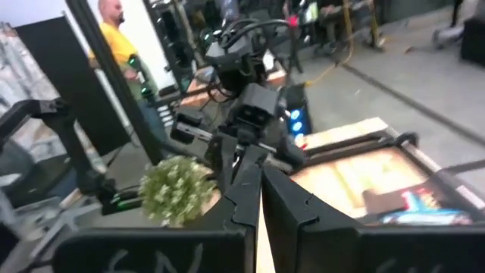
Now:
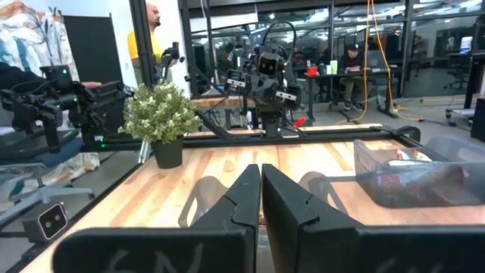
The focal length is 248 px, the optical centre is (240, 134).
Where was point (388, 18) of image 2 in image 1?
out of view
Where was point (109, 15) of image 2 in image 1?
[63, 14]
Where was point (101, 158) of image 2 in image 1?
[106, 162]
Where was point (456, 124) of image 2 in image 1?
[444, 47]
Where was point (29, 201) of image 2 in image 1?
[57, 227]
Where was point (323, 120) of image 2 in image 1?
[312, 69]
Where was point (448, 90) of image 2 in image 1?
[431, 5]
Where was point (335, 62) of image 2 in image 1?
[314, 4]
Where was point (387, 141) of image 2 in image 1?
[388, 150]
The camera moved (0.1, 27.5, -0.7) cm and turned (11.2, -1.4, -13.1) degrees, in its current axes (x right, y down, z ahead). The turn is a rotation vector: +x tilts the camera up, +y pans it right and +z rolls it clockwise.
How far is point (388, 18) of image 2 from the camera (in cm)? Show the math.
In image 1: out of view, so can't triangulate
Estimated depth ≈ 434.9 cm
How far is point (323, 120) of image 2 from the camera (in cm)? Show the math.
In image 1: (312, 69)
Lens distortion: small
Corrected for the turn = (312, 69) rotated by (-11.2, 1.4, 13.1) degrees = (324, 136)
Shift in y = 136 - 120 = 16 px
Pixels from centre = 136 - 134 = 2 px
Depth = (focal length × move down - pixels from centre × move ahead) / shift = (248 × 27.5 - 2 × (-0.7)) / 16 = (6820 - (-1.4)) / 16 = 6821.4 / 16 = 426.3 cm
